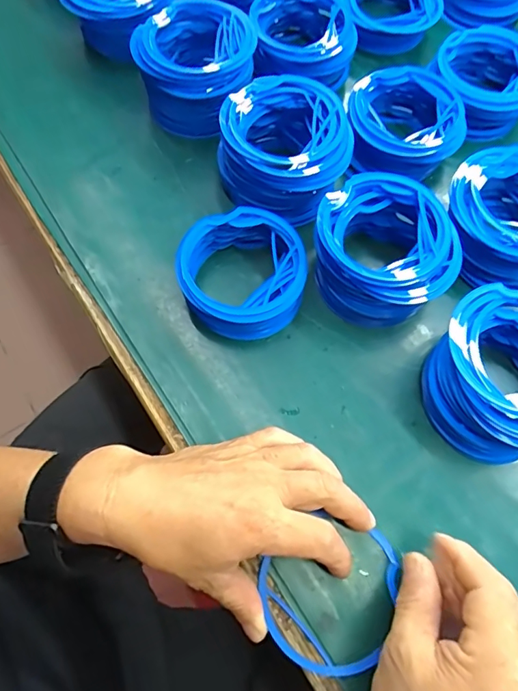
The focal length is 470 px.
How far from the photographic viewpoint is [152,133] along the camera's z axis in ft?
1.482

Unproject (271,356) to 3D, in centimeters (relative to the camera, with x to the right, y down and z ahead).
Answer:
(1.0, 0.9, 36.6)

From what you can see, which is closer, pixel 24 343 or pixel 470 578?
pixel 470 578

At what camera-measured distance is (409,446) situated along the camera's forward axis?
0.343 m

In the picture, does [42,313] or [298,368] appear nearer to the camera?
[298,368]

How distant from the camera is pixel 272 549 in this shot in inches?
10.48

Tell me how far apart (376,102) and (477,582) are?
16.45 inches

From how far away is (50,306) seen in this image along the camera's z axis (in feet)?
3.935

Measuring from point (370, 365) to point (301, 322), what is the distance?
64mm

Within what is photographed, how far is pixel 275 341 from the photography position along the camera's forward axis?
0.372 metres

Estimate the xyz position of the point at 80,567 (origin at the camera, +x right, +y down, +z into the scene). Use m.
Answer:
(-0.178, 0.222, 0.469)

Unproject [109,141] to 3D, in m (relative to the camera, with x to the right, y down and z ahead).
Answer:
(-0.141, -0.193, 0.444)

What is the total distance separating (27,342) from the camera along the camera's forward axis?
1197mm

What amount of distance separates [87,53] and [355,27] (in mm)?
273

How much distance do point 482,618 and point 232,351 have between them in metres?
0.230

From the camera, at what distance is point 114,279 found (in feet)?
1.271

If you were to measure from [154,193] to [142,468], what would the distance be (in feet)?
0.834

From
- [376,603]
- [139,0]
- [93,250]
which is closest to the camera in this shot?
[376,603]

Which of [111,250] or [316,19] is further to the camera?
[316,19]

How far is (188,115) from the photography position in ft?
1.440

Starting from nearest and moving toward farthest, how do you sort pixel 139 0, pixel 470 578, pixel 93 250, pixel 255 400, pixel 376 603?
pixel 470 578 → pixel 376 603 → pixel 255 400 → pixel 93 250 → pixel 139 0

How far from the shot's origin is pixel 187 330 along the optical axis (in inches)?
14.62

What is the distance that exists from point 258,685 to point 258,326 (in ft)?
1.182
